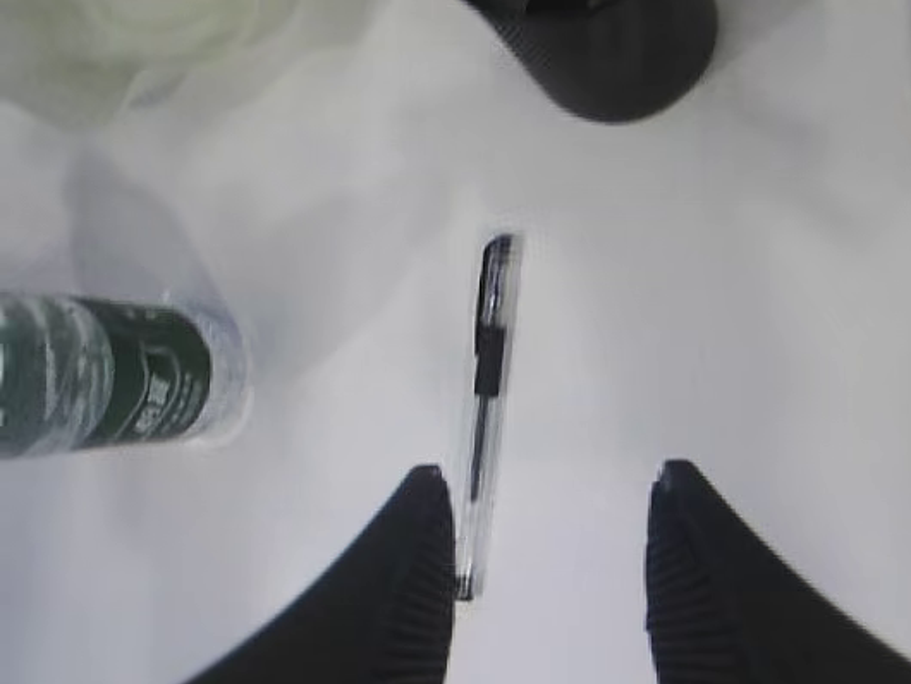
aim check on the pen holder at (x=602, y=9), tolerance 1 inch No
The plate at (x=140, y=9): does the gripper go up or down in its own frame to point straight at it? Up
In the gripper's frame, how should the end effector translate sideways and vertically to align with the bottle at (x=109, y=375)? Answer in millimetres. Left: 150 millimetres and down: 71 millimetres
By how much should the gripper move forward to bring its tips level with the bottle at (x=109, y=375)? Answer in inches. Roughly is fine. About 7 inches
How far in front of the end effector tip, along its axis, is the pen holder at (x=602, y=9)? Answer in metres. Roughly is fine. About 0.16 metres
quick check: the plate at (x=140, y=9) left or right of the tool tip Left
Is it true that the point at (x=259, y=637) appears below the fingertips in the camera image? Yes
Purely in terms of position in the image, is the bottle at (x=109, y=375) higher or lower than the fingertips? Higher
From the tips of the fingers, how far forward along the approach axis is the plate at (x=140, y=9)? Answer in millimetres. About 342 millimetres
